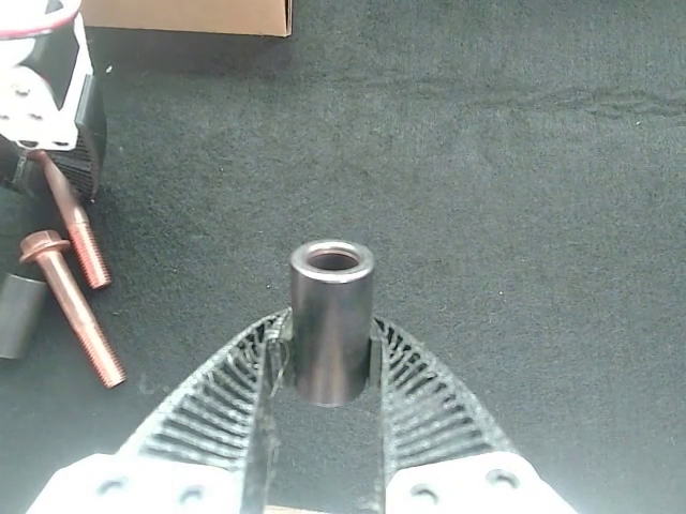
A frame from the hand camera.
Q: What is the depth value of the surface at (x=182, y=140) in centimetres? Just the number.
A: 25.2
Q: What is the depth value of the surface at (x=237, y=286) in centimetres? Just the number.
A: 23.9
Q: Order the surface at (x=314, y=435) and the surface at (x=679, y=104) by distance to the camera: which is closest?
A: surface at (x=314, y=435)
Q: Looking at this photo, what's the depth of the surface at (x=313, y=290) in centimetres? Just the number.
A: 10.9
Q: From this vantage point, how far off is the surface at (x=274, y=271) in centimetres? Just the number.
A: 24.2
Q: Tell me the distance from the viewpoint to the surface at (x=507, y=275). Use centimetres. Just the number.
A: 25.1
